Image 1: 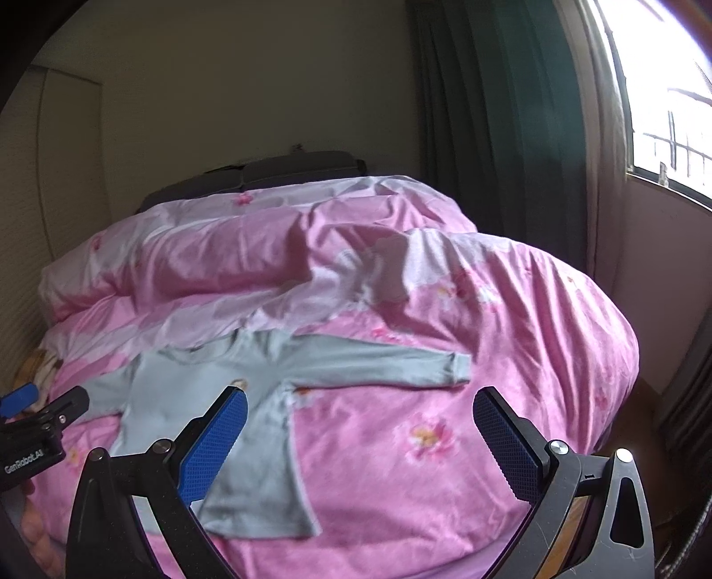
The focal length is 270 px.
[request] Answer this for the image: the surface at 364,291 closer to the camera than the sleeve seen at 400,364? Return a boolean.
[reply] False
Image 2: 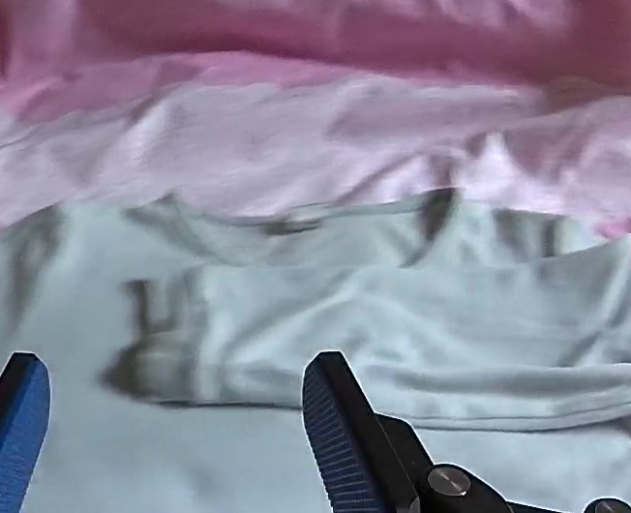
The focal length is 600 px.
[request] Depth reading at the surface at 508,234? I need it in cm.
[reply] 34.9 centimeters
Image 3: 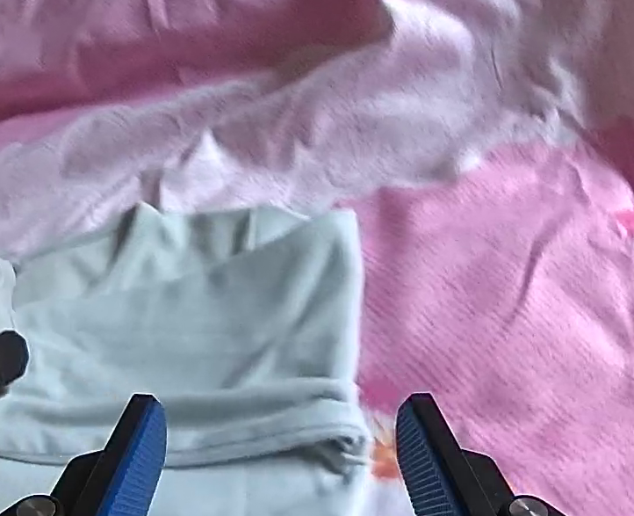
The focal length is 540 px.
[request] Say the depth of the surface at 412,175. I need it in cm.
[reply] 29.2 centimeters
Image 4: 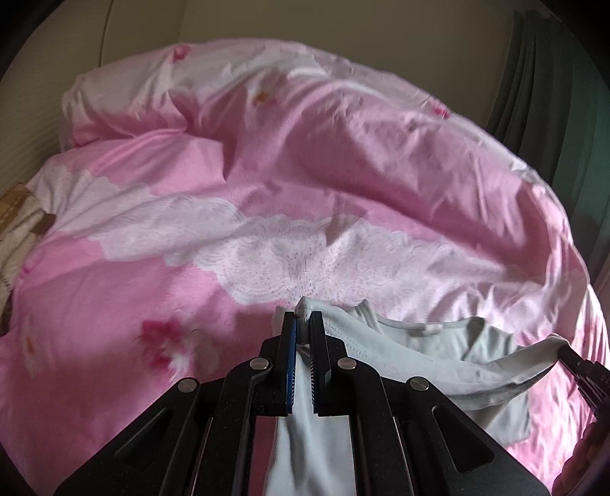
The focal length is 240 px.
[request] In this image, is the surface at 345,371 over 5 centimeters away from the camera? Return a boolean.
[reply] True
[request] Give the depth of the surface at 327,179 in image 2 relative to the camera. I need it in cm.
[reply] 39.2 centimeters
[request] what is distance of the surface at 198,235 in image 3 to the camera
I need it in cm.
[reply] 28.7 centimeters
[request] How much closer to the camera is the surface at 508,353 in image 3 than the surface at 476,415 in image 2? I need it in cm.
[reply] 6.2 centimeters
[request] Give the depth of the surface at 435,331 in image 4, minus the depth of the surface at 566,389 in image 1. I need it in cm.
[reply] -13.4 centimeters
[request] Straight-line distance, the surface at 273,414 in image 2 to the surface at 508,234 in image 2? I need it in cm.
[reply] 18.2 centimeters
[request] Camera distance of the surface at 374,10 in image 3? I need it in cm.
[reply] 29.1 centimeters
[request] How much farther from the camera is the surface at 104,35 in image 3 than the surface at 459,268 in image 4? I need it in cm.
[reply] 9.1 centimeters
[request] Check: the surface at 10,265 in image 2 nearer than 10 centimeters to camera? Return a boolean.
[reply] False
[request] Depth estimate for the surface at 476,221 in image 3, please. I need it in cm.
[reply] 25.3 centimeters
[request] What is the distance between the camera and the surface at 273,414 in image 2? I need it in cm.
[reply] 25.6 centimeters
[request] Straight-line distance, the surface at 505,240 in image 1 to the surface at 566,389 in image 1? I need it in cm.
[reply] 36.0 centimeters
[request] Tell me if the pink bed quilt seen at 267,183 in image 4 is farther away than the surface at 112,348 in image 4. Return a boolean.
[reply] True
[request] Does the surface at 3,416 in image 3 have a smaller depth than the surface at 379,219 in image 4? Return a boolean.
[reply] True
